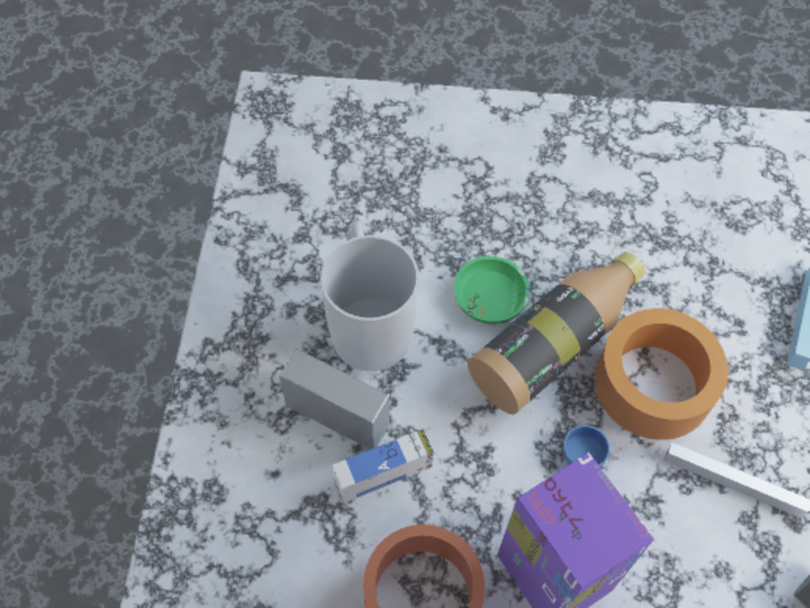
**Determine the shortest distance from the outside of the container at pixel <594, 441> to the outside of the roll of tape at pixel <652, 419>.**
Approximately 2.5 centimetres

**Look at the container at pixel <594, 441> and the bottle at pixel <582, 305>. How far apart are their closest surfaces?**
Approximately 4.1 centimetres

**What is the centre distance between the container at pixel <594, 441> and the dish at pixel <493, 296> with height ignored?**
Approximately 17.4 centimetres

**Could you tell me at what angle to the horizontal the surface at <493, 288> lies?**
Approximately 0°

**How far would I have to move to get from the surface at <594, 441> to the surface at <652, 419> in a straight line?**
Approximately 5.6 centimetres

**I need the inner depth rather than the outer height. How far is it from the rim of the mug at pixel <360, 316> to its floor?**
Approximately 10.2 centimetres

